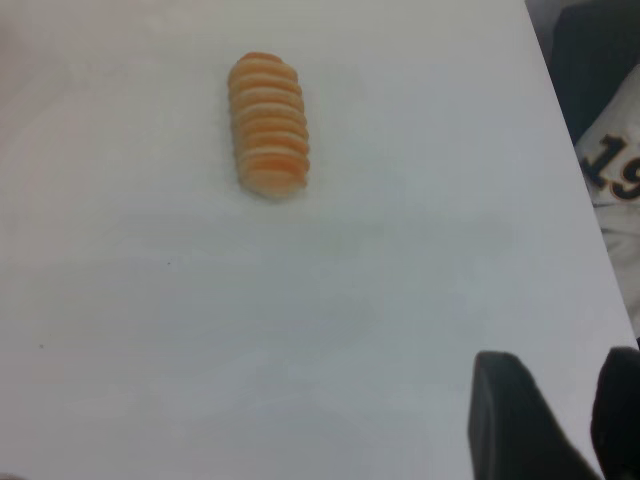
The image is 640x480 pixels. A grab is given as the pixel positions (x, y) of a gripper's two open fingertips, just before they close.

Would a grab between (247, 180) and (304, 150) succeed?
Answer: No

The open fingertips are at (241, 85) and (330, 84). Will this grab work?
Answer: No

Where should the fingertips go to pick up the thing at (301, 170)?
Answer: [[219, 133], [316, 128]]

